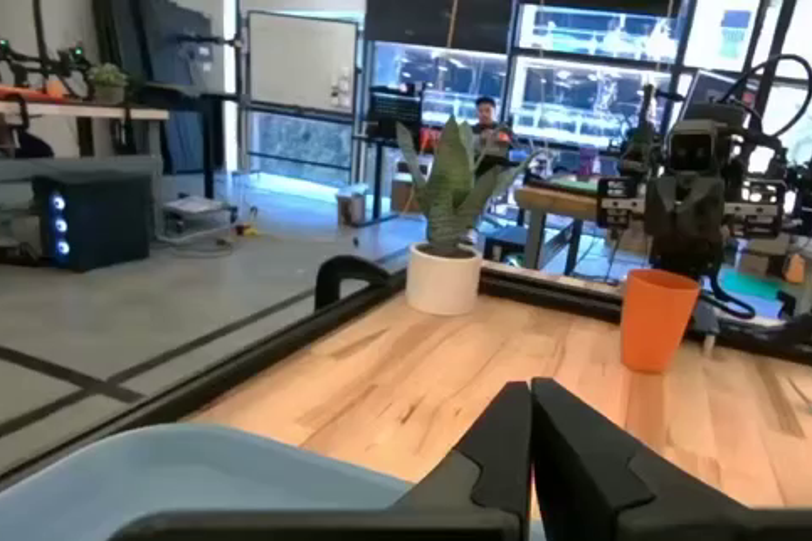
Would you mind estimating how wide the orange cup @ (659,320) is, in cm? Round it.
Close to 7 cm.
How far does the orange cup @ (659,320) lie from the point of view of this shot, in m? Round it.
0.56 m from the camera.
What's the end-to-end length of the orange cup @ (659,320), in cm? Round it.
Approximately 12 cm.
